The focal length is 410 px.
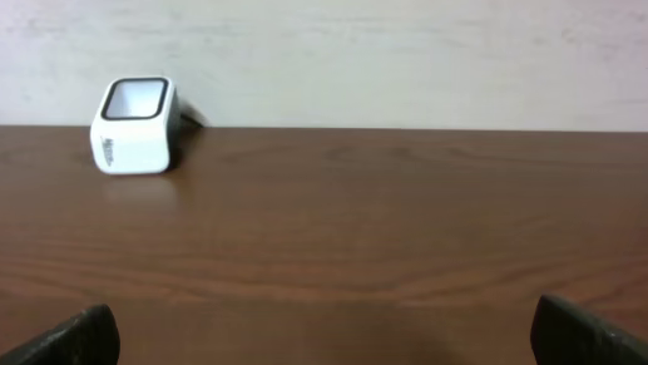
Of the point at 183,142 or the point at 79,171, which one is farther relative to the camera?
the point at 183,142

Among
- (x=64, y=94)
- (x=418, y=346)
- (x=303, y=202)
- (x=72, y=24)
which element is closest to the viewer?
(x=418, y=346)

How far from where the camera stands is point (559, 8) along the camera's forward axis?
1.674ft

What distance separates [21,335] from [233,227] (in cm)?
18.2

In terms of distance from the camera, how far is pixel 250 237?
38.0 centimetres

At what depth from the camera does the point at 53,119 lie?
595 mm

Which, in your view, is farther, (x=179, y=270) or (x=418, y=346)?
(x=179, y=270)

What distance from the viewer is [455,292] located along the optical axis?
0.321m

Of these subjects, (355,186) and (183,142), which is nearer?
(355,186)

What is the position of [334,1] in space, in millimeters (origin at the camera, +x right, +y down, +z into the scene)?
(12, -224, 509)

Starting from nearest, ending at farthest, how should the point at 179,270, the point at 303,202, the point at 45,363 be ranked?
1. the point at 45,363
2. the point at 179,270
3. the point at 303,202

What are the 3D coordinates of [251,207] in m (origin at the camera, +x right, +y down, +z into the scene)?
(-0.076, 0.026, 0.422)

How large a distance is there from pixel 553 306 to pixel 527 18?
530mm

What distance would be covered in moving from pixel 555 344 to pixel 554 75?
0.565 meters

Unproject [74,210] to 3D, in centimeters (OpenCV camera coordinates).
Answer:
(-26.0, 2.9, 41.6)

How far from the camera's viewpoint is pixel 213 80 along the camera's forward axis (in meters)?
0.562

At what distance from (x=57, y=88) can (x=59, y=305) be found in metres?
0.391

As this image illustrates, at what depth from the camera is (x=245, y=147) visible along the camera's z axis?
545mm

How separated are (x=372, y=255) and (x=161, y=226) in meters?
0.207

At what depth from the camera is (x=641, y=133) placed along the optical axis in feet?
1.959

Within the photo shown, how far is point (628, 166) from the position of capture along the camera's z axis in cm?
50.9

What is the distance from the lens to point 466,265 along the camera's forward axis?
1.146 ft

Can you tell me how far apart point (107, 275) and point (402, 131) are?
16.64 inches
